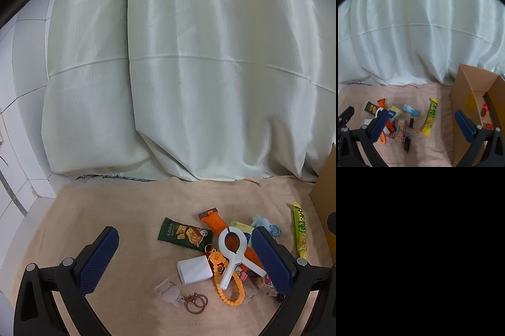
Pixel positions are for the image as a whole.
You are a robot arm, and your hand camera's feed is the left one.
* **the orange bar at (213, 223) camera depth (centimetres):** 24.3
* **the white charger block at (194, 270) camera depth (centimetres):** 19.4
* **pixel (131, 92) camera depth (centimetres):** 27.0
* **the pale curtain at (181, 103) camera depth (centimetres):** 29.9
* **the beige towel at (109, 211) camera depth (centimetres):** 34.0
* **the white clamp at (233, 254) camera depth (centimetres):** 17.8
